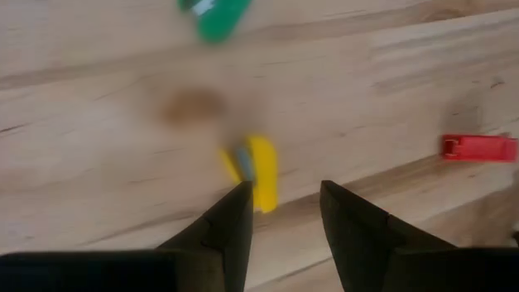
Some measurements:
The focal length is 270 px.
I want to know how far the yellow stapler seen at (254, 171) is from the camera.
around 5.4 inches
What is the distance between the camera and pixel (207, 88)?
around 5.6 inches
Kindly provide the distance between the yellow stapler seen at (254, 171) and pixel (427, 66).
around 5.6 inches
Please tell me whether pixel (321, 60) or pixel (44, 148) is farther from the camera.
pixel (321, 60)
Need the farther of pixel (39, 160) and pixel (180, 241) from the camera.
pixel (39, 160)
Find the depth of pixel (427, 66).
around 7.1 inches
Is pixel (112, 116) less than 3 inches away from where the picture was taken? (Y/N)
N
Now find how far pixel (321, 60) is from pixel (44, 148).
around 5.9 inches
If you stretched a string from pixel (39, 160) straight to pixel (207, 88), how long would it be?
around 3.4 inches
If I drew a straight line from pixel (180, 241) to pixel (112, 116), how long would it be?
around 3.8 inches
